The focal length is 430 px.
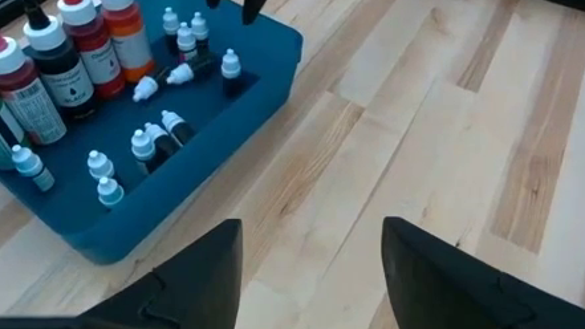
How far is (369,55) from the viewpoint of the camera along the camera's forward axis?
475mm

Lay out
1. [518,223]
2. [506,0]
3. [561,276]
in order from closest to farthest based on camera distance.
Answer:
[561,276] → [518,223] → [506,0]

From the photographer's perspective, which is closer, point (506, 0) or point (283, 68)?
point (283, 68)

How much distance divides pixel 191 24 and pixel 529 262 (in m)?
0.364

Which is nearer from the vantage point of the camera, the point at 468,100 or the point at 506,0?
the point at 468,100

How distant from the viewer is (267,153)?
0.386 m

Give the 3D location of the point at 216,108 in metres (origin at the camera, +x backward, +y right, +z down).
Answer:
(-0.414, -0.074, -0.055)

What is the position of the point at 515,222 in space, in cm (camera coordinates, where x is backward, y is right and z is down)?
(-35.6, 18.2, 4.7)

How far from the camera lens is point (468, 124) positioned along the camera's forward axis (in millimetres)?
420

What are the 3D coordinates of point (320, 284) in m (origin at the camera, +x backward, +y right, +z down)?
(-0.316, 0.020, 0.088)

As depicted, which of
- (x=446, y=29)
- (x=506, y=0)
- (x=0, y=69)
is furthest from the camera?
(x=506, y=0)

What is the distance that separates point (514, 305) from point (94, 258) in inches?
11.48

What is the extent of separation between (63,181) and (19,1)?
0.263 metres

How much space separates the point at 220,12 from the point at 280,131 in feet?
0.441

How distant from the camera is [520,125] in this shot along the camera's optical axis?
16.60 inches

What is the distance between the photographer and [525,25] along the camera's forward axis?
1.705 ft

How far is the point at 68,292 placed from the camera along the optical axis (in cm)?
30.1

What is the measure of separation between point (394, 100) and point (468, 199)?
0.124m

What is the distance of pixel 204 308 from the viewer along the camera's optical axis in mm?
71

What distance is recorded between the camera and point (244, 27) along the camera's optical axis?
0.412 meters

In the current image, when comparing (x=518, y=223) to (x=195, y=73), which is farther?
(x=195, y=73)

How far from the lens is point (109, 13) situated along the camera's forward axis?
0.363 meters

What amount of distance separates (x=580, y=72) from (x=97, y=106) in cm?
50.6
